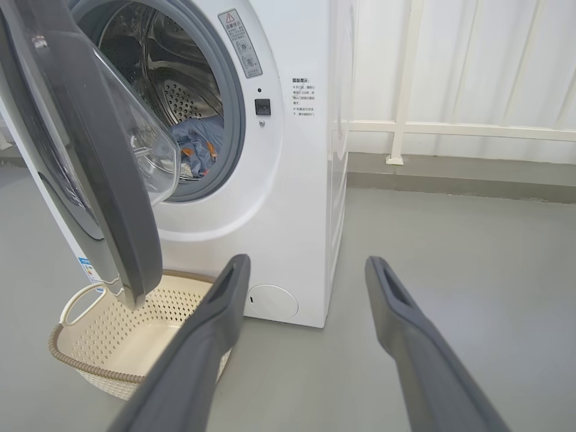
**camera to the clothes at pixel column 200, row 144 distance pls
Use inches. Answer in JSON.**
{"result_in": 22.4}

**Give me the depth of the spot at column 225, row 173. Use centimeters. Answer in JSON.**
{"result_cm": 45.8}

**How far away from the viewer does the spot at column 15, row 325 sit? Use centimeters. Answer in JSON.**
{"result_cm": 64.8}

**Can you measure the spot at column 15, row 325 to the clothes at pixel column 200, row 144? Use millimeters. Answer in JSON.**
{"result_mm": 587}

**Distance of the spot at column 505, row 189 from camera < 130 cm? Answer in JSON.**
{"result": true}

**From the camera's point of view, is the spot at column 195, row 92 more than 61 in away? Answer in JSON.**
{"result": false}

